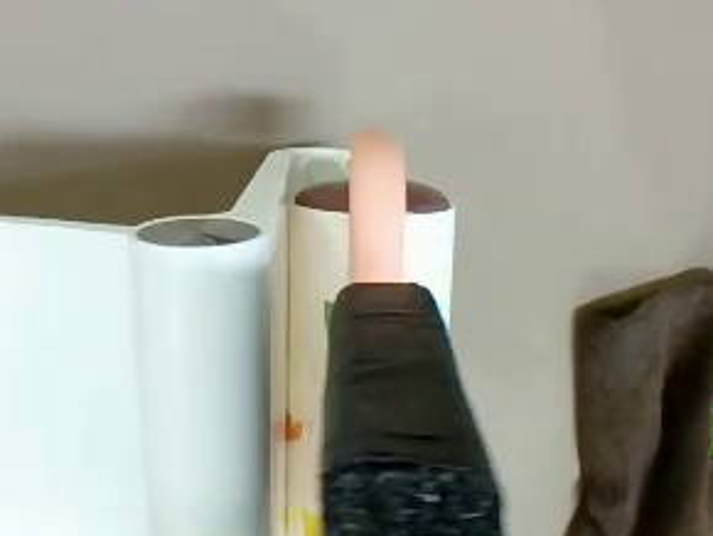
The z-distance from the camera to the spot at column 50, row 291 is 0.178 m.
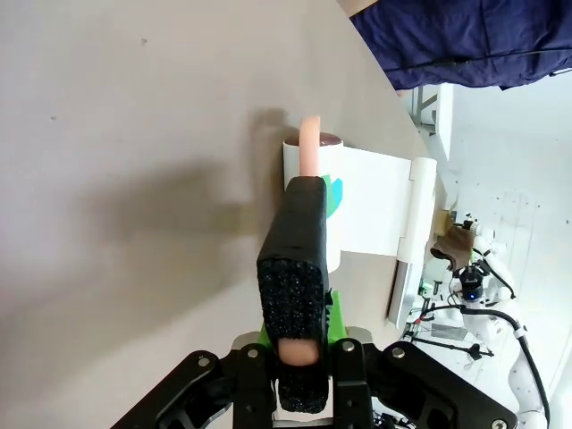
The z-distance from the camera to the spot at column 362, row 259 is 0.457 m.
